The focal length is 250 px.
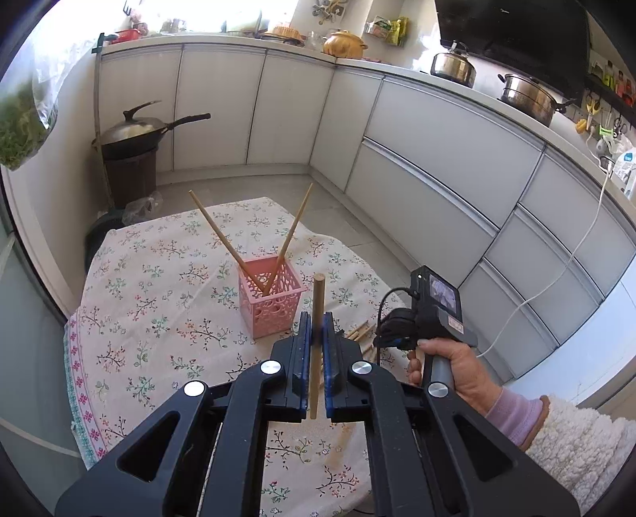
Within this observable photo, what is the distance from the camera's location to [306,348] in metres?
0.091

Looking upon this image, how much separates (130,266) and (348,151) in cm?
107.0

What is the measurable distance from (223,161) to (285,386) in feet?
4.312

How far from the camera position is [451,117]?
0.648 metres

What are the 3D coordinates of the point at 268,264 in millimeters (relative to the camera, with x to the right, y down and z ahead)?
(-72, 6, 355)

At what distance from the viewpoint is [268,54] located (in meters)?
0.839

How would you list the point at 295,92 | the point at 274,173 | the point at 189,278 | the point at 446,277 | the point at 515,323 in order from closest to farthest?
1. the point at 189,278
2. the point at 515,323
3. the point at 446,277
4. the point at 295,92
5. the point at 274,173

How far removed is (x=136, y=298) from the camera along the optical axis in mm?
332

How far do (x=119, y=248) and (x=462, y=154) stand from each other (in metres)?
0.995

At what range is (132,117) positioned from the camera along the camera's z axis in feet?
2.115

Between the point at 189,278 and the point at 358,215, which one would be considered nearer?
the point at 189,278

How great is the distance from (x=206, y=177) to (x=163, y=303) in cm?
103.2

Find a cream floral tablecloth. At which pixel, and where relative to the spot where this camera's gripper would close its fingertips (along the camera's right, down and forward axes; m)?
(159, 278), offset (-0.283, -0.001, 0.241)

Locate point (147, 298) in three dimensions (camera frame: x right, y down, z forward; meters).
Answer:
(-0.292, 0.066, 0.341)

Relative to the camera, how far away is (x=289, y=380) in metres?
0.074

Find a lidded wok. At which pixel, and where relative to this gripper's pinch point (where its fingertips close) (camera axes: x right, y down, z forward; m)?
(134, 131), offset (-0.644, -0.486, 0.461)

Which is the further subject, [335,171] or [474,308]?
[335,171]

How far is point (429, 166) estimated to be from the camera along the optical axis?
2.579 feet

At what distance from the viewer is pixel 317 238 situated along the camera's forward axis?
0.578m
